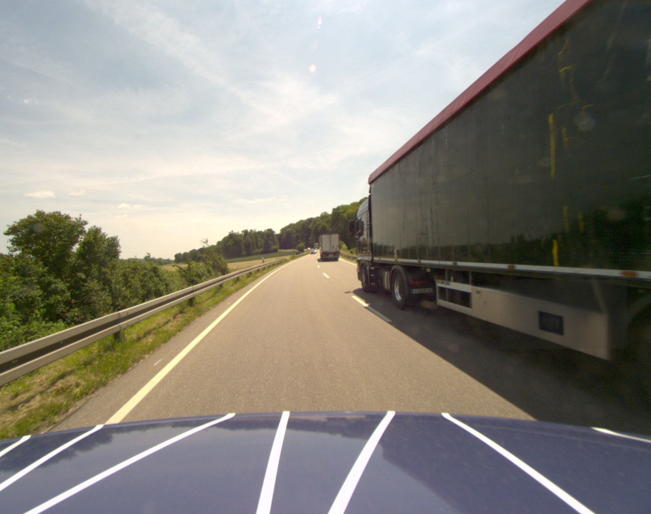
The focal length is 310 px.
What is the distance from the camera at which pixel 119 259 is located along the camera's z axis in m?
13.7

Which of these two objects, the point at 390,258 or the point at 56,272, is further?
the point at 56,272

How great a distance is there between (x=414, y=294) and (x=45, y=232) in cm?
1201

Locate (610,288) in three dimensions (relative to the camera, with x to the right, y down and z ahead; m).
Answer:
(2.48, 0.28, 3.10)

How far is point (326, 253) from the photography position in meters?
43.4

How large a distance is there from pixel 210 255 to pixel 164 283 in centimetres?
1183

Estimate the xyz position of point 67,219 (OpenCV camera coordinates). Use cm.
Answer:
(-972, -140, 1055)

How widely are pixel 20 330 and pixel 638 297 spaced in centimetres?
1283

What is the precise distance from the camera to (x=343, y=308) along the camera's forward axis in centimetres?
923

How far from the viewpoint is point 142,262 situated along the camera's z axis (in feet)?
53.2

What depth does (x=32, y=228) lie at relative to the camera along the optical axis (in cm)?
900

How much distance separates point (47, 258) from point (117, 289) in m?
3.07

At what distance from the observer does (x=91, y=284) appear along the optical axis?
1094cm

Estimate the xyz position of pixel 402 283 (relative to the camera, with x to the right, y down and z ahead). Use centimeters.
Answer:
(197, 70, 858)

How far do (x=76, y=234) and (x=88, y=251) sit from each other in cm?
91

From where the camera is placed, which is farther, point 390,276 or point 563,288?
point 390,276

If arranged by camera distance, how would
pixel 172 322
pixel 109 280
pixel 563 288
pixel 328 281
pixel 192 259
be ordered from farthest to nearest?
pixel 192 259
pixel 328 281
pixel 109 280
pixel 172 322
pixel 563 288

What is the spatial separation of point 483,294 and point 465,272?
0.78 m

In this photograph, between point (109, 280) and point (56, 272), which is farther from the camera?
point (109, 280)

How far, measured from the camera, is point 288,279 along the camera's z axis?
19040 mm

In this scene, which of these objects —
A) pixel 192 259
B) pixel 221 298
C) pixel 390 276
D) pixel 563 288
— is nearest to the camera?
pixel 563 288

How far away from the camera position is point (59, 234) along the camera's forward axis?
1033 cm

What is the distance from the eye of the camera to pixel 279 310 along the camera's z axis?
29.4 feet
